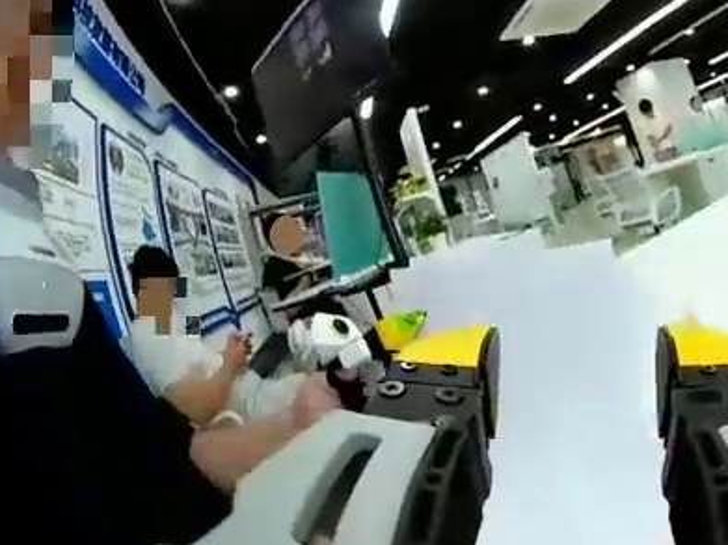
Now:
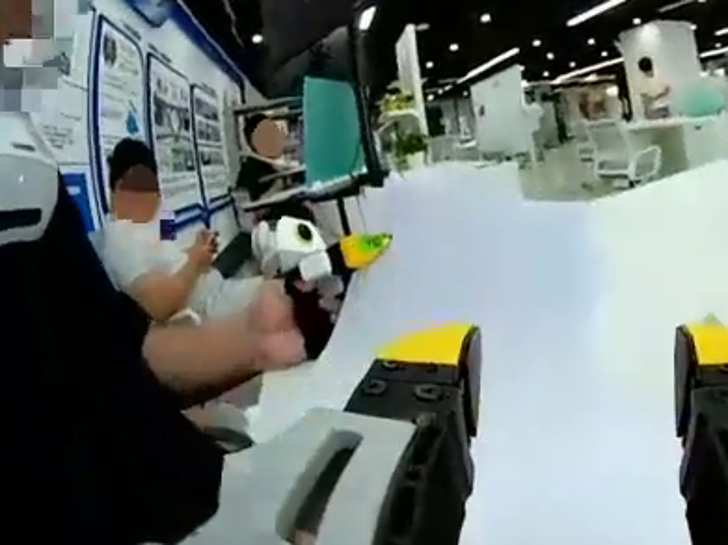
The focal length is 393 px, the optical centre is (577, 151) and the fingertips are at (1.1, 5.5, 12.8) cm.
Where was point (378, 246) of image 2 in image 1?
[414, 324]
